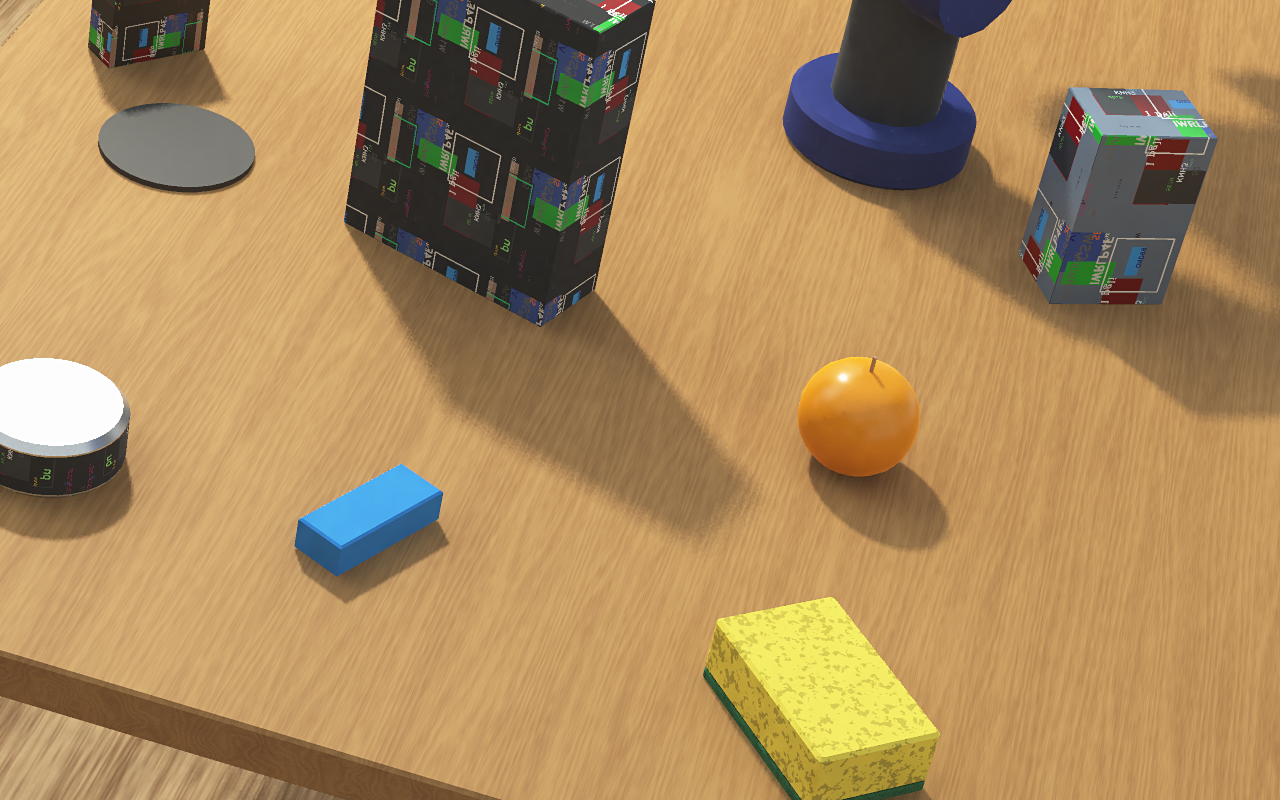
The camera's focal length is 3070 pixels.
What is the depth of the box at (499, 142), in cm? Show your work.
Physical span ≈ 16.1 cm
Edges: (360, 113), (620, 168)
Apparent span = √((620 - 360)² + (168 - 113)²) = 266 px
Depth = focal length × physical span / apparent span = 3070 × 16.1 / 266 = 185.8 cm
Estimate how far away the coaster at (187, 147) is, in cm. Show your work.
Physical span ≈ 9.7 cm
Edges: (98, 147), (254, 147)
Apparent span = 254 - 98 = 156 px
Depth = focal length × physical span / apparent span = 3070 × 9.7 / 156 = 190.9 cm
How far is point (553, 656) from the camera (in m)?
1.593
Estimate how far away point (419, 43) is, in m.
1.792
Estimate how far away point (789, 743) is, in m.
1.530
